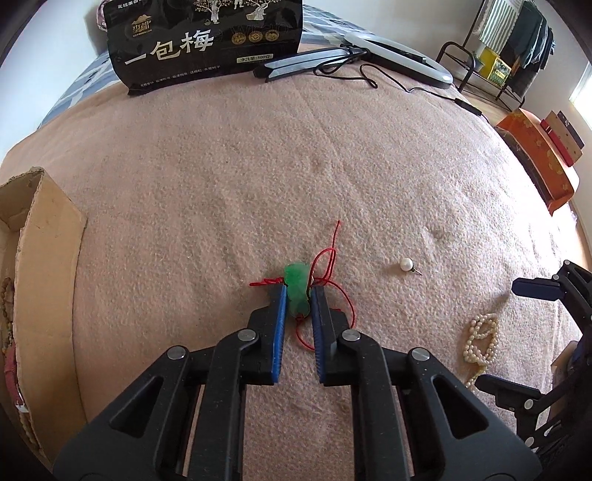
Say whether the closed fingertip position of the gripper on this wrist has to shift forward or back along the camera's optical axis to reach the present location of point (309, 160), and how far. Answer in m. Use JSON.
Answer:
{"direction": "forward", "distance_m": 0.038}

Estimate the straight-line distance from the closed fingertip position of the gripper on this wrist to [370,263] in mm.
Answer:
49

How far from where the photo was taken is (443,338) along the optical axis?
116 millimetres

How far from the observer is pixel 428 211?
160 millimetres

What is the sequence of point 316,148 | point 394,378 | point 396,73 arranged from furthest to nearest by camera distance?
point 396,73 > point 316,148 > point 394,378

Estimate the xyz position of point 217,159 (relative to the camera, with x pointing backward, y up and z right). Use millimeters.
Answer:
(-160, 56, -60)

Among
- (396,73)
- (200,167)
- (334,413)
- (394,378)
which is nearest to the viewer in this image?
(394,378)

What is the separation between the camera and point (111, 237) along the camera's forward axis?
12.2cm

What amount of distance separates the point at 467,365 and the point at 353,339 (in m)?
0.119

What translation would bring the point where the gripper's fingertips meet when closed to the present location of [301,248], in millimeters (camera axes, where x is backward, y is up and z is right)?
(-4, 26, 3)

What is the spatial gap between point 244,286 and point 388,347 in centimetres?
9.0

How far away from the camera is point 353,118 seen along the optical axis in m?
0.204

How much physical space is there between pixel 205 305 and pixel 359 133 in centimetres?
18.9

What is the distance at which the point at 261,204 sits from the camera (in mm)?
146

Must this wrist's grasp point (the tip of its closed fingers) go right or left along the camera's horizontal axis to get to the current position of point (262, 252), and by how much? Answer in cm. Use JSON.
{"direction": "left", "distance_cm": 1.9}

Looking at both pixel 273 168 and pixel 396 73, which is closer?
pixel 273 168

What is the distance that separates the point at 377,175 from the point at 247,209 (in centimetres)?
10.4

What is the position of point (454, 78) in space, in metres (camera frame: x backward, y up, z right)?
(-1.333, 1.405, 1.432)

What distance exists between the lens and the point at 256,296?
119 millimetres

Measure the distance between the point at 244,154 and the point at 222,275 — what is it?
94 mm

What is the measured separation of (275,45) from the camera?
20.9 cm

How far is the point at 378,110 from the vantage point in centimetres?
22.0

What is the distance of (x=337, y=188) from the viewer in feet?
0.521

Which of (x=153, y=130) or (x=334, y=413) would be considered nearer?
(x=334, y=413)

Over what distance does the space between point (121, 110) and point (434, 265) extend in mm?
357

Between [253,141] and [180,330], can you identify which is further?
[253,141]

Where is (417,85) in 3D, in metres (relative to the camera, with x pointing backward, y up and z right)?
(-0.290, 0.254, 0.207)
